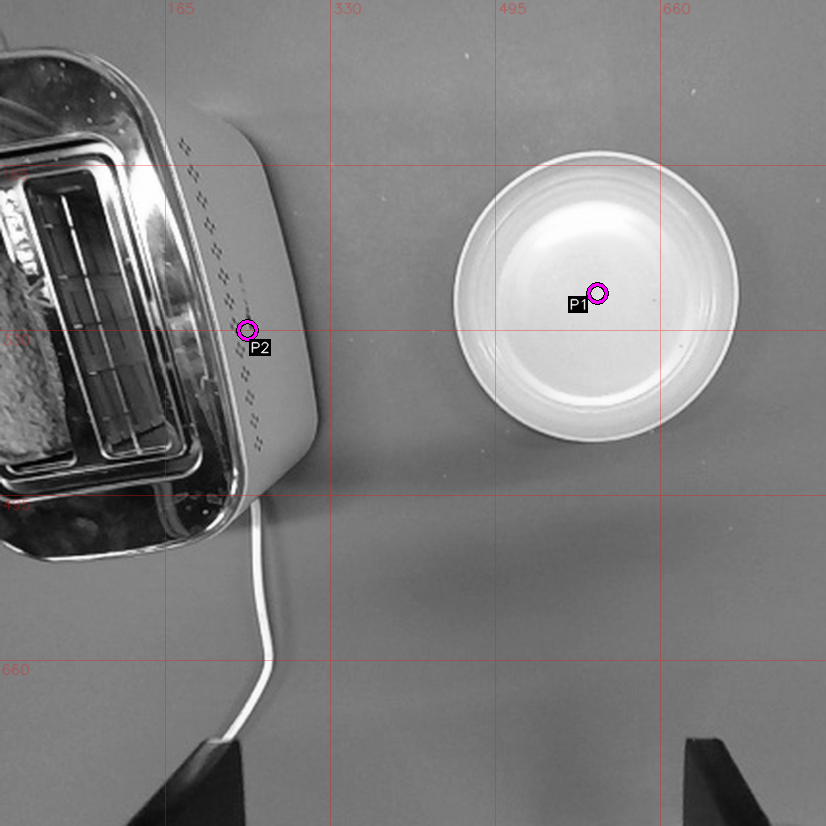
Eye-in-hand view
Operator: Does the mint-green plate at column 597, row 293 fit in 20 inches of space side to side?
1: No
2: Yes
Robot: 2
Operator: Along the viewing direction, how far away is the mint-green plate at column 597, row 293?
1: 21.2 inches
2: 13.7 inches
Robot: 1
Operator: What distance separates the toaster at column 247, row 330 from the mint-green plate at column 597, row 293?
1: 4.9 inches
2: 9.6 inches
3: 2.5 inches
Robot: 2
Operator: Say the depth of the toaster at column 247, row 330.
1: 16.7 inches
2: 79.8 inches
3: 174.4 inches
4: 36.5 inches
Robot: 1
